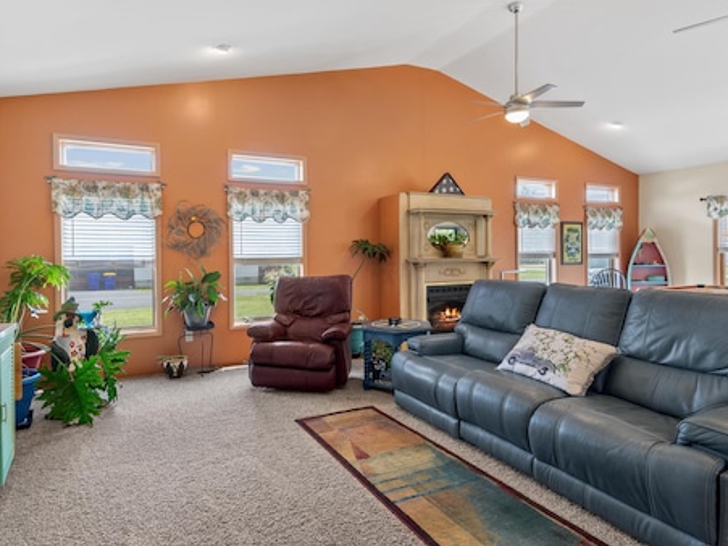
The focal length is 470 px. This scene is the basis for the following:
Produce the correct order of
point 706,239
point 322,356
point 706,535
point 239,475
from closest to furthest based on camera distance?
point 706,535 < point 239,475 < point 322,356 < point 706,239

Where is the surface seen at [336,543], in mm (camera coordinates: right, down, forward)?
(-131, 1205, 2181)

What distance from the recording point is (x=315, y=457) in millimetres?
3025

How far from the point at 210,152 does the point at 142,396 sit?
2.66 meters

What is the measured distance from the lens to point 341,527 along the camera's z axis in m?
2.30

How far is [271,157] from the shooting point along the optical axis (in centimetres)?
555

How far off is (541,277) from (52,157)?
273 inches

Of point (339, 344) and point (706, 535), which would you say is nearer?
point (706, 535)

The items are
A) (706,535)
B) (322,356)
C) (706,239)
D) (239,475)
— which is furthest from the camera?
(706,239)

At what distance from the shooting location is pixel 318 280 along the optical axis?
191 inches

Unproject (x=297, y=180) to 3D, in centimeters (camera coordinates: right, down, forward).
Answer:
(-82, -114, 572)

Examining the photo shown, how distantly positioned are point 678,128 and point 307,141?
5275 mm

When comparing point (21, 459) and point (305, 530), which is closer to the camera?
point (305, 530)

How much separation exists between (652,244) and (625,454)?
24.5 ft

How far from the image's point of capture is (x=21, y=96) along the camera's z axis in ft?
14.0

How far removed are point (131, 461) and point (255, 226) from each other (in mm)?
3123

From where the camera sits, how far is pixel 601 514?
237 centimetres

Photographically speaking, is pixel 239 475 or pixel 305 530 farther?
pixel 239 475

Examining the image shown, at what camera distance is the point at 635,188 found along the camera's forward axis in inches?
345

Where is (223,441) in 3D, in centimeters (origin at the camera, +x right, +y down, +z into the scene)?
(-97, 115, 327)

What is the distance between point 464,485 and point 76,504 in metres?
2.06

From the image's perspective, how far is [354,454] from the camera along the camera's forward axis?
10.1ft

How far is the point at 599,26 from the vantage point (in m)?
4.89
